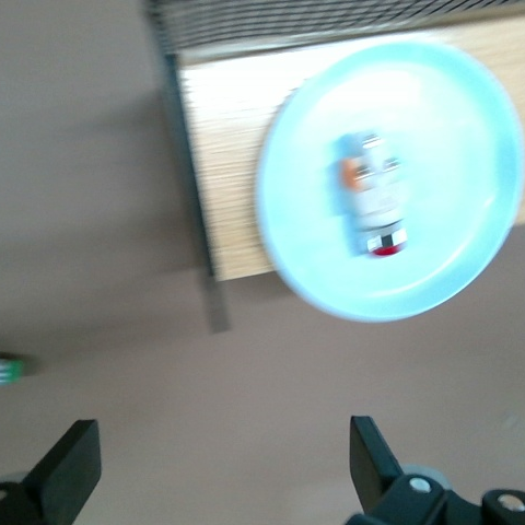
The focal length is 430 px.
I want to know how far the pale blue plate at (439,106) is from the camera. (Unit: centimetres)
The pale blue plate at (439,106) sits about 28.7cm away.

does the tool need to go right to center on the pale blue plate at (439,106)
Yes.

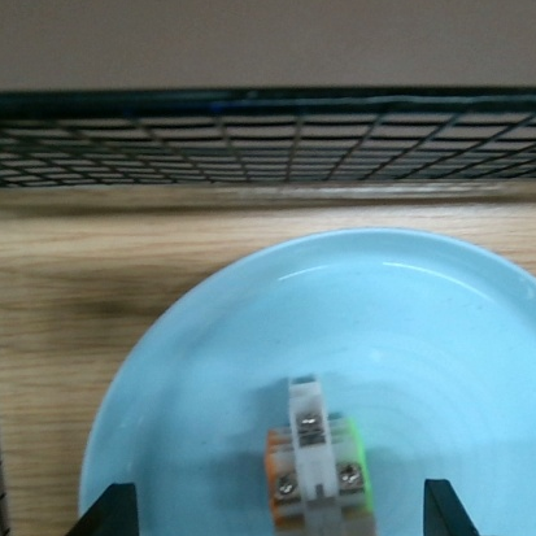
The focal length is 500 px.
I want to know how far the pale blue plate at (470,377) is from the camera. (Unit: centimetres)
The pale blue plate at (470,377) sits about 18.2cm away.

does the tool need to go right to center on the pale blue plate at (470,377)
Yes.

